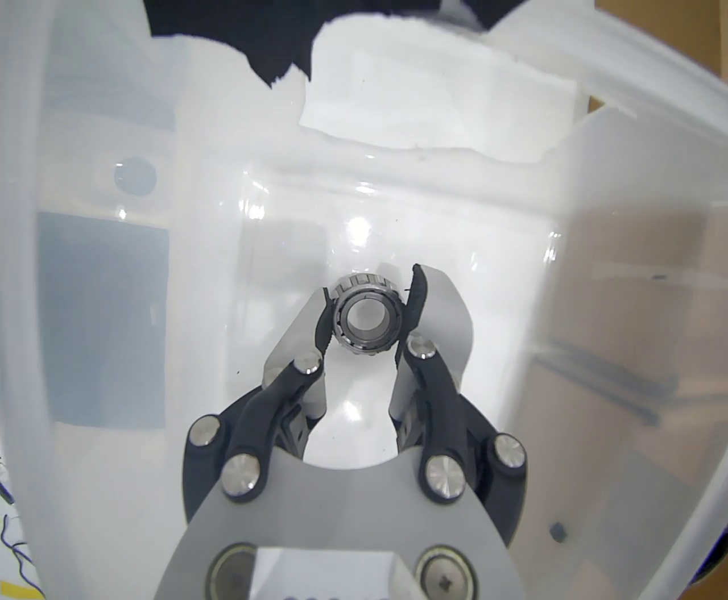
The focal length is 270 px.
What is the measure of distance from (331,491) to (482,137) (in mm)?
160

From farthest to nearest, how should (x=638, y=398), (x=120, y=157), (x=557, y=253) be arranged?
(x=557, y=253) > (x=120, y=157) > (x=638, y=398)

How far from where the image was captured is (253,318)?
0.465 feet

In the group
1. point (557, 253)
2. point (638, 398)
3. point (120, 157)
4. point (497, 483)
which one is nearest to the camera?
point (497, 483)

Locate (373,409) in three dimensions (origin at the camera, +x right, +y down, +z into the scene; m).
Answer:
(0.010, 0.070, 0.157)

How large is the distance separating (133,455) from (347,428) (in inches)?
5.00

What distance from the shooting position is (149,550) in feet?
0.543

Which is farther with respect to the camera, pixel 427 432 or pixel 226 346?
pixel 226 346

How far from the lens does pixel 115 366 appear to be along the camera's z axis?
0.463ft

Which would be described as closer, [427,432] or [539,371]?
[427,432]

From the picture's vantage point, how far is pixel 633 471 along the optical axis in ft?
0.314

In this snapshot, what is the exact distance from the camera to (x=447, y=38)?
125 millimetres

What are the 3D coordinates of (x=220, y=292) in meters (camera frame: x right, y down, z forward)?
(-0.069, 0.002, 0.138)

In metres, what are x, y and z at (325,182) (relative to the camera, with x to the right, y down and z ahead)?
(-0.015, -0.053, 0.132)

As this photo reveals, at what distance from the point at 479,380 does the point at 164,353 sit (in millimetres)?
177

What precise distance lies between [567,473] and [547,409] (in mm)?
31

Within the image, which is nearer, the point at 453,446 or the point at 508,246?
the point at 453,446

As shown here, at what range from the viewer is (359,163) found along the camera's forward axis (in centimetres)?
13.2

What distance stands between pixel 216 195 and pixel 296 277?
55 millimetres

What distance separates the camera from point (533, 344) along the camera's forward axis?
0.504ft

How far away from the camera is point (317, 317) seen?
109 mm

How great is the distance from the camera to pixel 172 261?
0.436ft
